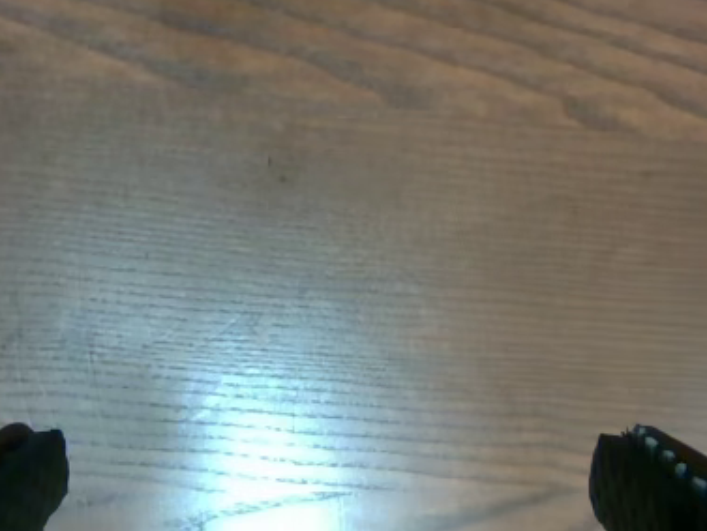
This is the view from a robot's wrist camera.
[request] Please tell me the depth of pixel <706, 391> as seen from the camera. (in inches)
[reply] approx. 12.6 inches
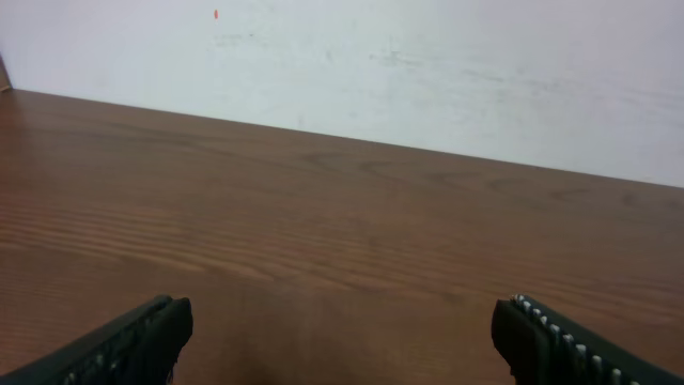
[request] Please tell me the depth of pixel <499, 145> as seen from the camera. (in inches)
[reply] approx. 24.0 inches
